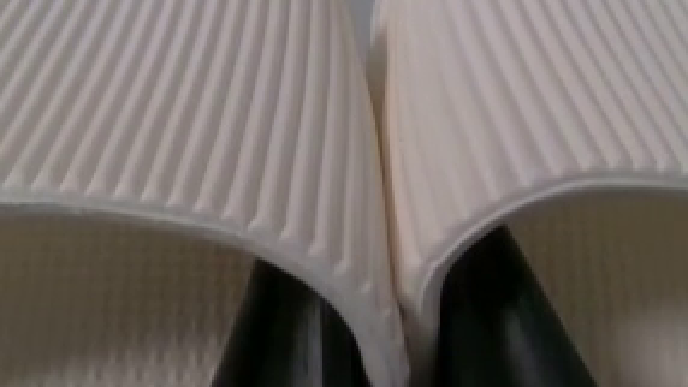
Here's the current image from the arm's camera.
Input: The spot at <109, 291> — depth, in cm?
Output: 13.2
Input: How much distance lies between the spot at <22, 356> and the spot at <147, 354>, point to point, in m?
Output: 0.021
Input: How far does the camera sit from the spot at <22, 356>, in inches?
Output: 5.0
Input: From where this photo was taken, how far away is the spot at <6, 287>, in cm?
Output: 13.4
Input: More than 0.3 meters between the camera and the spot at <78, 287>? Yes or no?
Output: no
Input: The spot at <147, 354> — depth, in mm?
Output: 124
